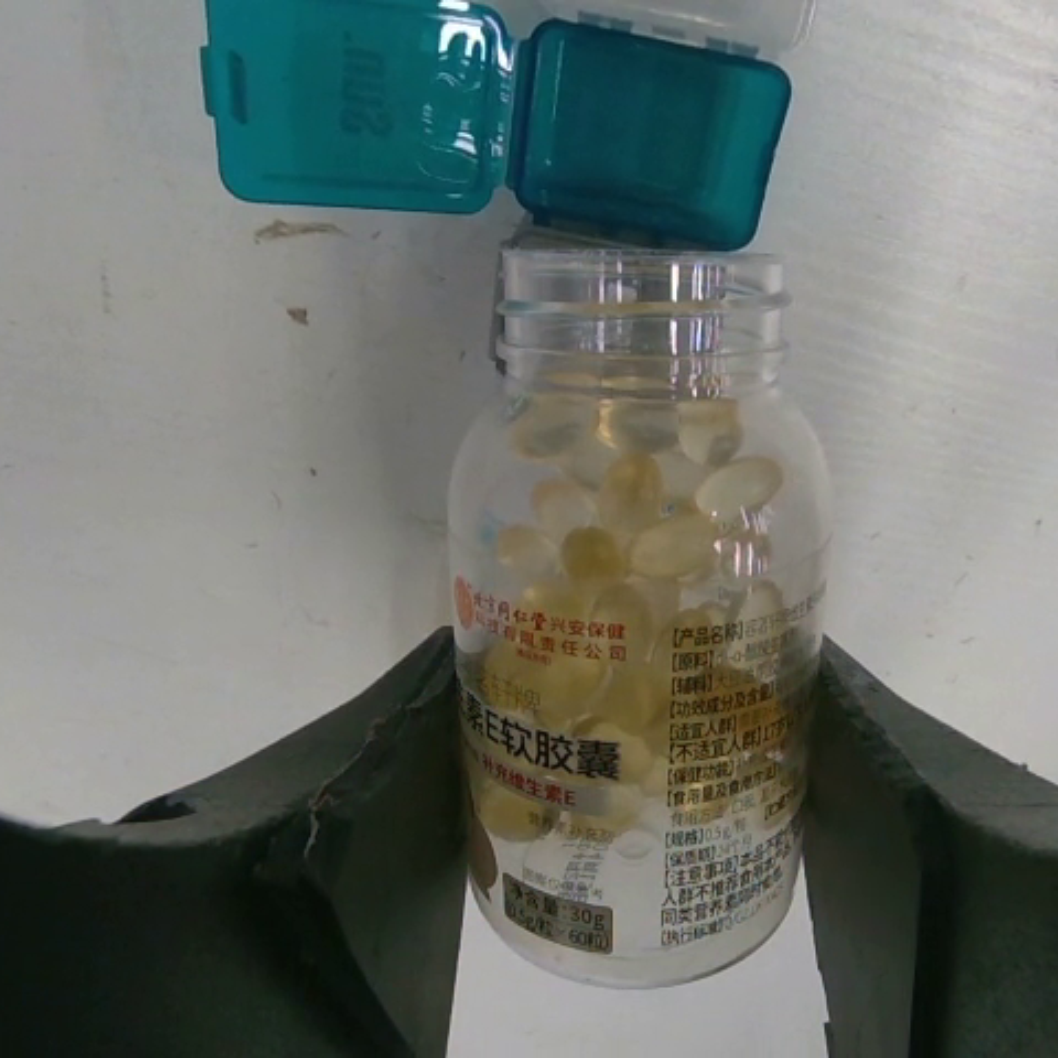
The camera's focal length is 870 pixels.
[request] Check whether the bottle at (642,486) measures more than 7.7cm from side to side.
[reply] no
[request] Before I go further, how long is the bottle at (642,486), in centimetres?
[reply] 9.1
